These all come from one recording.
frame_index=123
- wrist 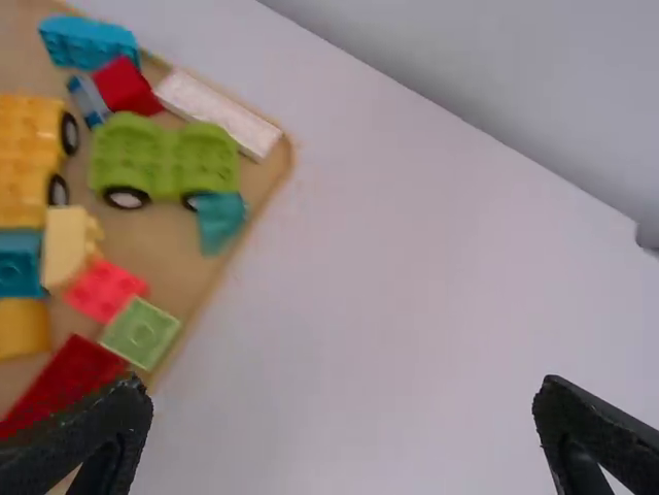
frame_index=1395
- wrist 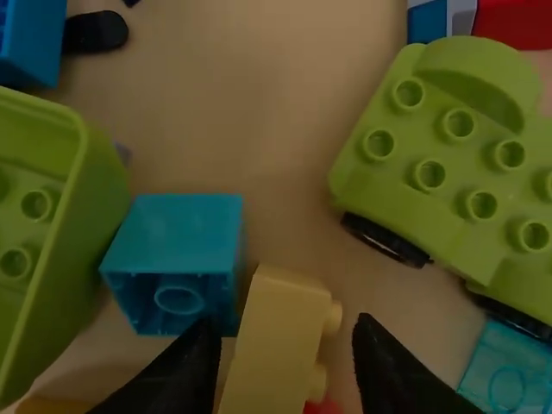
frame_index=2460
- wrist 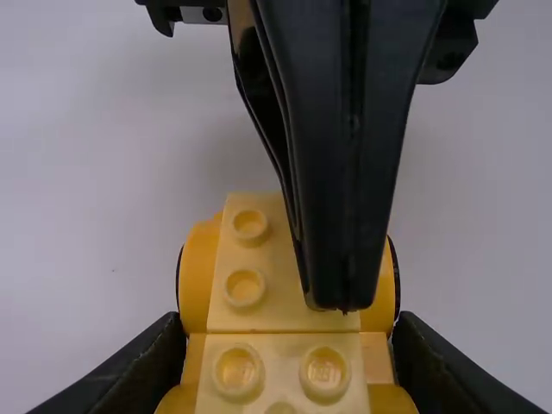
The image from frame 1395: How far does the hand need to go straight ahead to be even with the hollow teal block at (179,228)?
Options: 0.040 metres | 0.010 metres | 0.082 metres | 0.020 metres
0.010 metres
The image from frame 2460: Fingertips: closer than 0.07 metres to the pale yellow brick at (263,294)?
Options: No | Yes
Yes
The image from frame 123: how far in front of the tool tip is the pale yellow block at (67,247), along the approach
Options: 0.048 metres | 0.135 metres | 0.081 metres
0.135 metres
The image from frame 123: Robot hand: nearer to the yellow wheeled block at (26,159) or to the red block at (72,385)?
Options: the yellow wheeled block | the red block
the red block
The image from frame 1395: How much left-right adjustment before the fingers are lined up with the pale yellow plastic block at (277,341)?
Left: 0.002 metres
